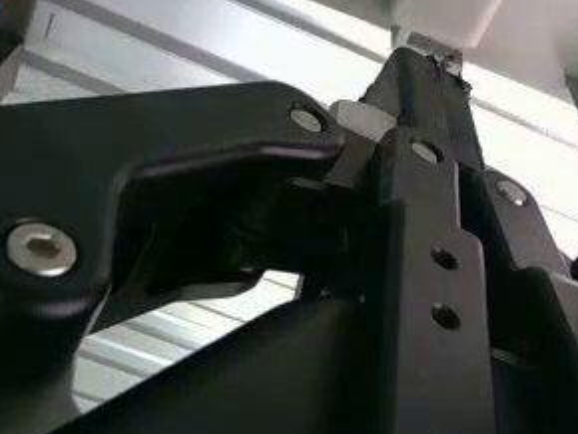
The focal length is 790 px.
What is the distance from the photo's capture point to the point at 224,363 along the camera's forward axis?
77 millimetres

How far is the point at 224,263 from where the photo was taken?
114 millimetres

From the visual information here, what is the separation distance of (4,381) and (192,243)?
3.8 cm

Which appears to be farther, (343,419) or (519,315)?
(519,315)

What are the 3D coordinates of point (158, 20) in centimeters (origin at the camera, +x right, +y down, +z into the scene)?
(-6.3, -9.5, 38.1)

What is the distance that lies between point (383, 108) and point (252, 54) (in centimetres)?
24.9

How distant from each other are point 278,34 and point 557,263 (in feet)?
0.942

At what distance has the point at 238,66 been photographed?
391mm

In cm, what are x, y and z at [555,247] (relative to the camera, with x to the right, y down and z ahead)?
(4.0, 0.5, 11.5)

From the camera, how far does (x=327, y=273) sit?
4.55 inches

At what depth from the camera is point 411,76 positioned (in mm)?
153

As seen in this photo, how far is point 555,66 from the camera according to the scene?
1.189 feet

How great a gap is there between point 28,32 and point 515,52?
0.776 feet

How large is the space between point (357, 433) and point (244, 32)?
327 mm

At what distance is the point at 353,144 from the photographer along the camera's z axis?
0.419ft

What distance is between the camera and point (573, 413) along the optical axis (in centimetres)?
8.2

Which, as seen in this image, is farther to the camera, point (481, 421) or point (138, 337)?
point (138, 337)

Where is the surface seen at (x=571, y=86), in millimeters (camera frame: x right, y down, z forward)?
(133, -61, 358)

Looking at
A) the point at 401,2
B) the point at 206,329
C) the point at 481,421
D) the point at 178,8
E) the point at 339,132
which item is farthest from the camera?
the point at 206,329

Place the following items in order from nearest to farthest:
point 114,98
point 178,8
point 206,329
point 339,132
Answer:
point 114,98 → point 339,132 → point 178,8 → point 206,329

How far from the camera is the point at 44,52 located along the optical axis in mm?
399

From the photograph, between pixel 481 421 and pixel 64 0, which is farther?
pixel 64 0

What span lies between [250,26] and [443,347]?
0.317 meters
